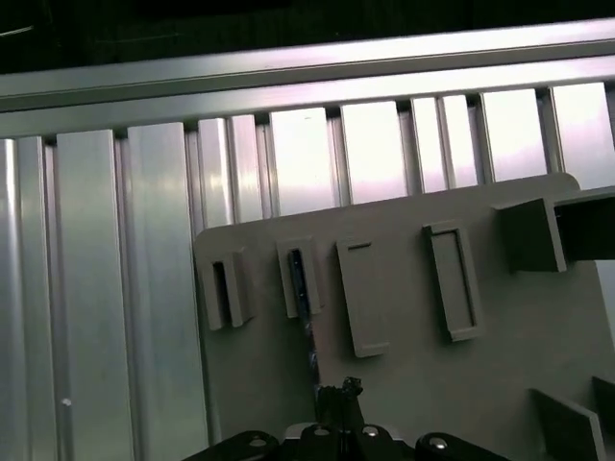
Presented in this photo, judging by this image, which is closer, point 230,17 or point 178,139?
point 178,139

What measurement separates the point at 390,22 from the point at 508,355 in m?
1.06

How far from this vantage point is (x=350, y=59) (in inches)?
8.23

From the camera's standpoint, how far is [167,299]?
20.1 centimetres

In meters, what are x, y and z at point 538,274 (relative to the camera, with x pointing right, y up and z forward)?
(0.122, -0.020, 0.199)

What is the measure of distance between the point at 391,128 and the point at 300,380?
0.14 m

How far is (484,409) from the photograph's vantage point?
0.19 m

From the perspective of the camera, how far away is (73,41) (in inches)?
39.46

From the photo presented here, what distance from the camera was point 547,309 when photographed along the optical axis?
0.647 feet

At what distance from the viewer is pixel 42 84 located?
0.678 ft

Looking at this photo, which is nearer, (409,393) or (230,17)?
(409,393)

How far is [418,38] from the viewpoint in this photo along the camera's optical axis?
211mm

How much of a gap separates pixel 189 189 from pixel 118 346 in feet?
0.30

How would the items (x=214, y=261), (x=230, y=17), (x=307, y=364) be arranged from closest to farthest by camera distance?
(x=214, y=261) < (x=307, y=364) < (x=230, y=17)

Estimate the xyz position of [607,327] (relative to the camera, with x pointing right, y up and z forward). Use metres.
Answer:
(0.158, -0.048, 0.197)

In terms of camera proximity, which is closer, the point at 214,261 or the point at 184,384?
the point at 214,261

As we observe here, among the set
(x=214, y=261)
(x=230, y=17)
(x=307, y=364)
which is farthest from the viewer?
(x=230, y=17)

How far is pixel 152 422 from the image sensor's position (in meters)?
0.20

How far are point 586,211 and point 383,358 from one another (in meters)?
0.12

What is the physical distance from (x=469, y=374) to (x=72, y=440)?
0.684ft

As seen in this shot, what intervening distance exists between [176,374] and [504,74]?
24.3cm

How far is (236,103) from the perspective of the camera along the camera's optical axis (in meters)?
0.21

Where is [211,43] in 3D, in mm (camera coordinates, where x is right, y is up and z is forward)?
(-252, 514, 1012)
